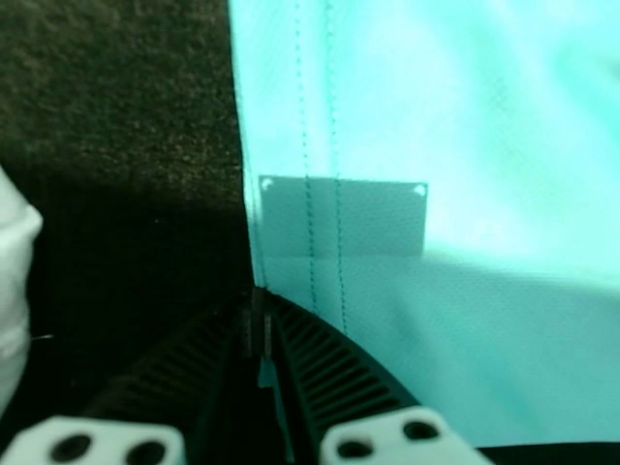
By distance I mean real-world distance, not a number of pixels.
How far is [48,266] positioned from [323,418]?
0.083 meters

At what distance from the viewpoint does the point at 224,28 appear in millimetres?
97

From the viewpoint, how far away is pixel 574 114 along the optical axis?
0.361 ft

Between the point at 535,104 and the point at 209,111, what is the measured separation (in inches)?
3.13

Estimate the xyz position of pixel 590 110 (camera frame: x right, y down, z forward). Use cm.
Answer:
(7.2, -2.9, 10.9)

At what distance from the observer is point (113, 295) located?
12.1 cm

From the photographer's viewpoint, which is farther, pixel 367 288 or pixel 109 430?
pixel 367 288

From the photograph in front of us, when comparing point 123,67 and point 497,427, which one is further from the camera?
point 497,427

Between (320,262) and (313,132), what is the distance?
0.035 meters

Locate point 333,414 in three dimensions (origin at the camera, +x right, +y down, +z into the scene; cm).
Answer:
(0.6, 3.5, 8.2)

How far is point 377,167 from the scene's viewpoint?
113 mm

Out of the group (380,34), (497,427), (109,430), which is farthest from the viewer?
(497,427)

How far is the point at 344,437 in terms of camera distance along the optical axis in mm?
74

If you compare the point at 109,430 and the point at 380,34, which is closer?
the point at 109,430

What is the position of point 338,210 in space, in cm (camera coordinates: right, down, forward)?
(1.0, -0.4, 11.6)

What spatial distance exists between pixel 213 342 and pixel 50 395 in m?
0.071

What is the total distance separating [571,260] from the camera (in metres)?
0.123

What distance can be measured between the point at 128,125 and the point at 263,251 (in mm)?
46

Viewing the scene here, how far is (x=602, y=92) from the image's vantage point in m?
0.108

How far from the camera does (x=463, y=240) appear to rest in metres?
0.121

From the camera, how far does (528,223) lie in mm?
119

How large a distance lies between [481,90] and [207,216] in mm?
75

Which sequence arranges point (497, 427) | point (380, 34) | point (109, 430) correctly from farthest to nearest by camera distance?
point (497, 427), point (380, 34), point (109, 430)
